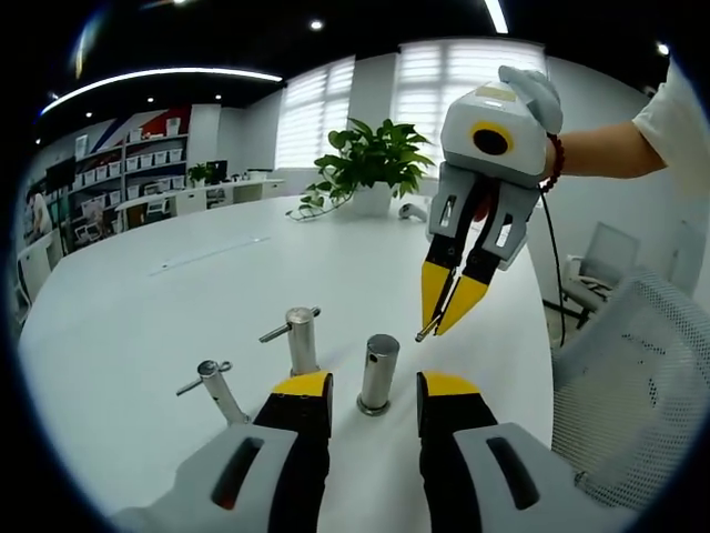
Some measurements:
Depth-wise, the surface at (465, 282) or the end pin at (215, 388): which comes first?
The end pin at (215, 388)

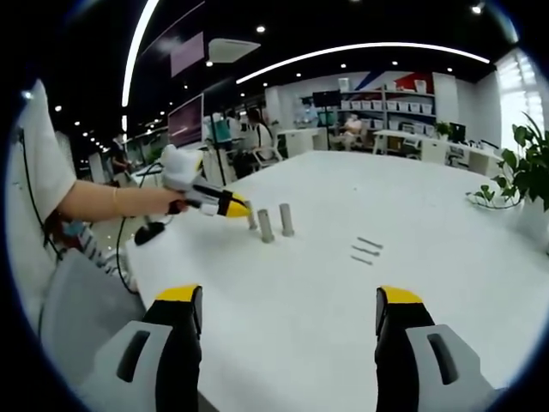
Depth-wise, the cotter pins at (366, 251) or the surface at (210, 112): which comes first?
The cotter pins at (366, 251)

